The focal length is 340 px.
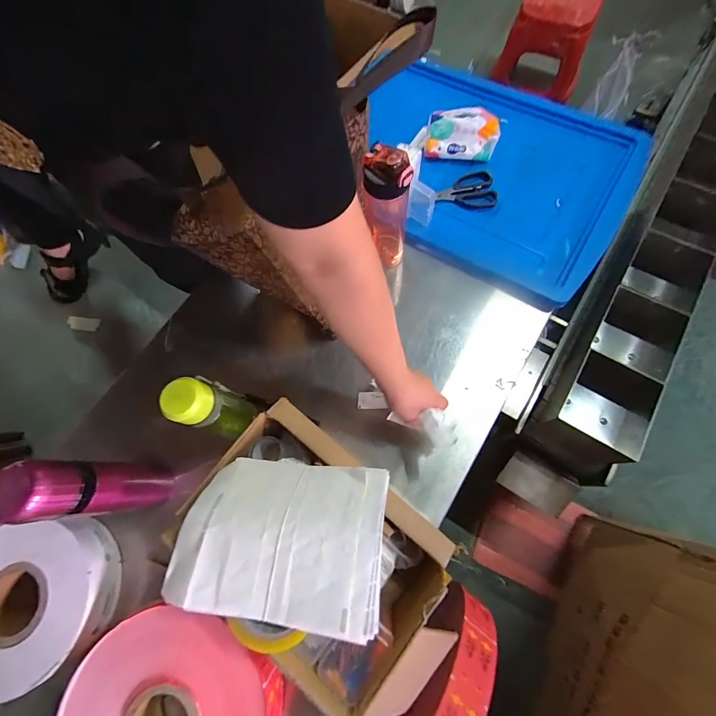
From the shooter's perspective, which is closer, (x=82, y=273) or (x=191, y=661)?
(x=191, y=661)

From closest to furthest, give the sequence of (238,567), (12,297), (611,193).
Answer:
(238,567) < (611,193) < (12,297)

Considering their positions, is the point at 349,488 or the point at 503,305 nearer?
the point at 349,488

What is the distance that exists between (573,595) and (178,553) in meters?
0.854

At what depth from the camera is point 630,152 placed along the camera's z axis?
71.5 cm

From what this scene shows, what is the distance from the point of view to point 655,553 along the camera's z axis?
619 millimetres

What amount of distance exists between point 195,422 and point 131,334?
952 millimetres

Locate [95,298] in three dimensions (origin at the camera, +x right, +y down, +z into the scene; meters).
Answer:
(-0.890, -0.200, 1.151)

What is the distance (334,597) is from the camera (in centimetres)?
34.2

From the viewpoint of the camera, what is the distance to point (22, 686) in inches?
16.68

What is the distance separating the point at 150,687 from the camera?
42.6 centimetres

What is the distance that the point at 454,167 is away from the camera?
72.0 centimetres

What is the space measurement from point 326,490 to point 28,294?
55.24 inches

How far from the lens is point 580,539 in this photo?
2.721 ft

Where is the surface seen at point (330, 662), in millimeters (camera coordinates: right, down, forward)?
(-32, 344, 384)

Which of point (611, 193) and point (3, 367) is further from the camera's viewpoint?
point (3, 367)

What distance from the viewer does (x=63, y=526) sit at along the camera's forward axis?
478 mm

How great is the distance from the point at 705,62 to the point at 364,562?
1.736 m

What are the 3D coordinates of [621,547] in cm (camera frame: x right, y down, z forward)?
(54.8, 39.3, 70.5)

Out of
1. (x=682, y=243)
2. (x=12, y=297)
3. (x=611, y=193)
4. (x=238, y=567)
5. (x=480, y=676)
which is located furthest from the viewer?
(x=12, y=297)

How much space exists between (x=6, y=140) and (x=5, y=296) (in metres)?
1.377

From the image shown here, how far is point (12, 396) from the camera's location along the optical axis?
1.059m

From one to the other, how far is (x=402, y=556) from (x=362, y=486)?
115 millimetres
